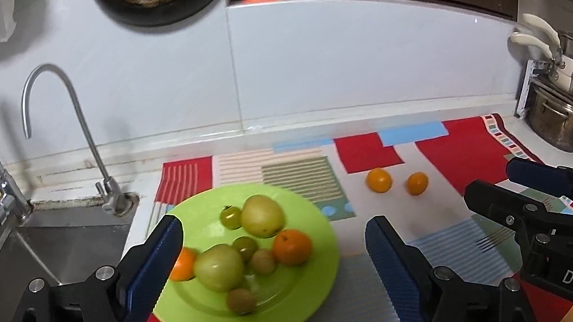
<question>The larger pale yellow-green fruit located at (261, 217) doesn't move. Which direction in the frame, up or down, does the lime-green plate located at (293, 292) have to travel to reach it?</question>
<answer>Up</answer>
<question>Is the width of the larger pale yellow-green fruit located at (261, 217) under 7 centimetres?</question>
<answer>Yes</answer>
